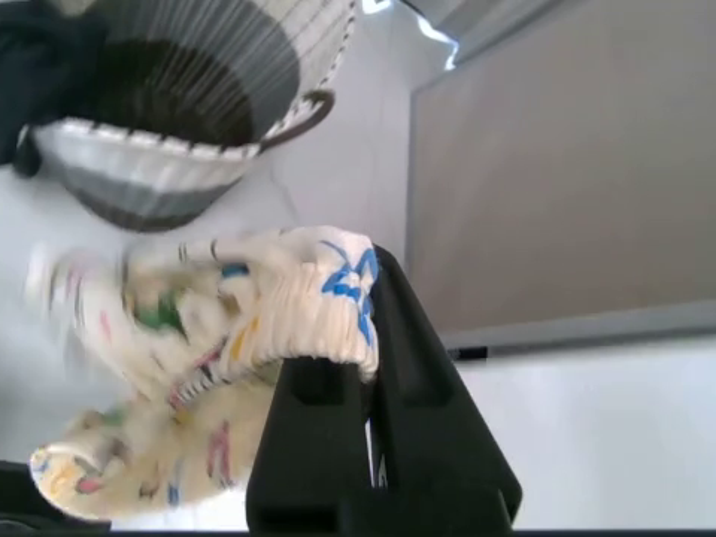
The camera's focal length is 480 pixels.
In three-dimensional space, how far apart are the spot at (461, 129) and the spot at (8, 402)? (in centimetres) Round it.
~121 cm
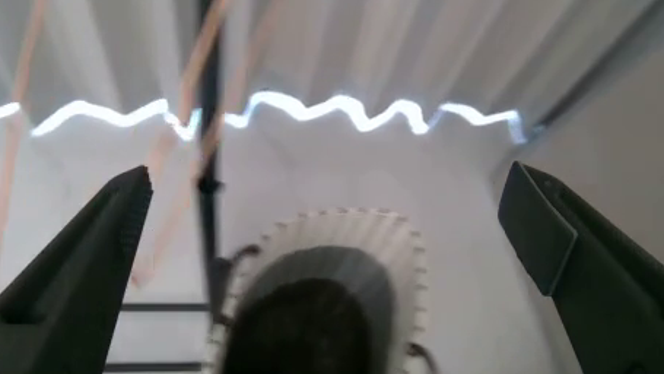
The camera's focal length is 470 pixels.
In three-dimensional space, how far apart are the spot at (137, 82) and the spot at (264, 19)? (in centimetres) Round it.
~42 cm
